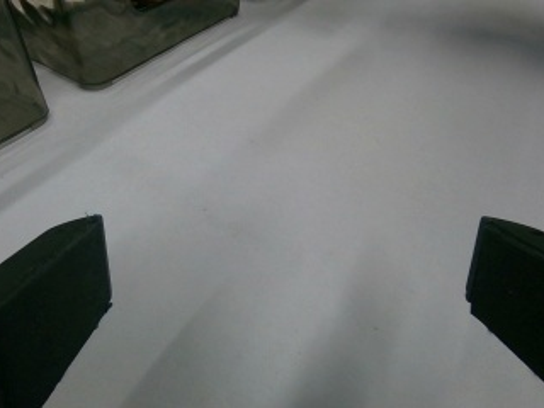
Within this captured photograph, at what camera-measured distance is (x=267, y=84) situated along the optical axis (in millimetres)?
229

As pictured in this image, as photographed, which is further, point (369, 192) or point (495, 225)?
point (369, 192)

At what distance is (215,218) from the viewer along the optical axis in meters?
0.157

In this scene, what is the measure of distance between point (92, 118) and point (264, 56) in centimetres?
12.2

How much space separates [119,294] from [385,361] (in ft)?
0.314

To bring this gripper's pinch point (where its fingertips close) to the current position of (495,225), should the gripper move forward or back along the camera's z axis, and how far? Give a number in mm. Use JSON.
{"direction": "back", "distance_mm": 38}

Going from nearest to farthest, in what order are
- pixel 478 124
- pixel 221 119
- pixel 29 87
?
1. pixel 29 87
2. pixel 221 119
3. pixel 478 124

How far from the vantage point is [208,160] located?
0.179 m

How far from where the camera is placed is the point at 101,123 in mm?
185

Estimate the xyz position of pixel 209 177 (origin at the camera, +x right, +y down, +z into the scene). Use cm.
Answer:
(-2.9, -1.2, 17.2)

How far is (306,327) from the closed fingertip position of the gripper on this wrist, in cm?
4.2

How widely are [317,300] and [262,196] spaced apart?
0.054m

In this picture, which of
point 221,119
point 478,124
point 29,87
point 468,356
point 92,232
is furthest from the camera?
point 478,124

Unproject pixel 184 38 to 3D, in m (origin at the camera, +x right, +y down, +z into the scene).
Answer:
(-0.059, -0.112, 0.245)

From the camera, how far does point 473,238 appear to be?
0.562 feet

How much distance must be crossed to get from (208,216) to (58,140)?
86 mm

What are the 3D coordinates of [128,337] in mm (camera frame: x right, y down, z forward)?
(-48, 44, 120)

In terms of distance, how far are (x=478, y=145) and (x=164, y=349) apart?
202mm

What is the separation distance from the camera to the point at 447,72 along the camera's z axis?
0.274 metres

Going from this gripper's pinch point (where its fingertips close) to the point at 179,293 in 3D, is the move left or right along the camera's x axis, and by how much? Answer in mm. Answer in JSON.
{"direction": "left", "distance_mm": 38}

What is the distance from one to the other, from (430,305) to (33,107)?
19.8 centimetres

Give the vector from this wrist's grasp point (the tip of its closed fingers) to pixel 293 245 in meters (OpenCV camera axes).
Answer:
(0.004, 0.010, 0.040)

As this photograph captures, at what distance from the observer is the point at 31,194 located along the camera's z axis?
0.496 feet

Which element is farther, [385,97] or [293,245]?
[385,97]

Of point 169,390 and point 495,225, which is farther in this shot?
point 169,390

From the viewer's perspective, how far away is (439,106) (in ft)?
0.790

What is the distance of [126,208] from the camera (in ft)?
0.504
